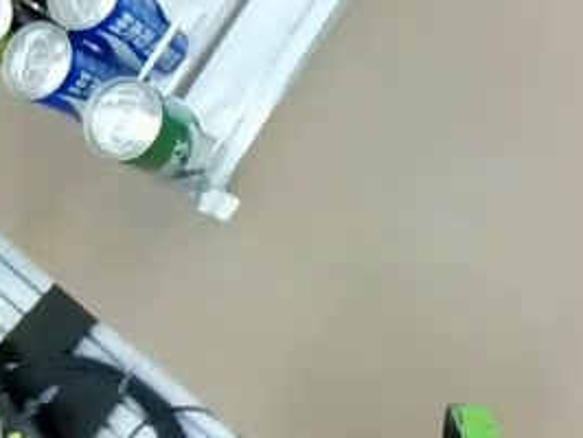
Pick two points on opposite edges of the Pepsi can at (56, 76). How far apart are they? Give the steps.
Actual size ≈ 4.6 cm
Endpoints: (41, 102), (79, 40)
Apparent size = √((79 − 41)² + (102 − 40)²) = 73 px
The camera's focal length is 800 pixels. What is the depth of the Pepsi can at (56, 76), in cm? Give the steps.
Distance = focal length × actual size ÷ apparent size = 800 × 4.6 ÷ 73 = 50.4 cm
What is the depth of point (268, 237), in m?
0.592
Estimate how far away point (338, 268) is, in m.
0.575
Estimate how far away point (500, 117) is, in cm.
55.6
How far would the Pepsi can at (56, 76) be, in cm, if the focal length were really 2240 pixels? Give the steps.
Distance = focal length × actual size ÷ apparent size = 2240 × 4.6 ÷ 73 = 141.2 cm
